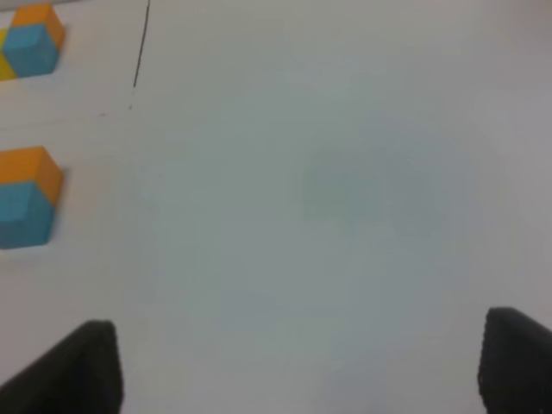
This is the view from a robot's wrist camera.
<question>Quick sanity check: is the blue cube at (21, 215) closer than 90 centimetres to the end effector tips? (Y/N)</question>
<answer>Y.</answer>
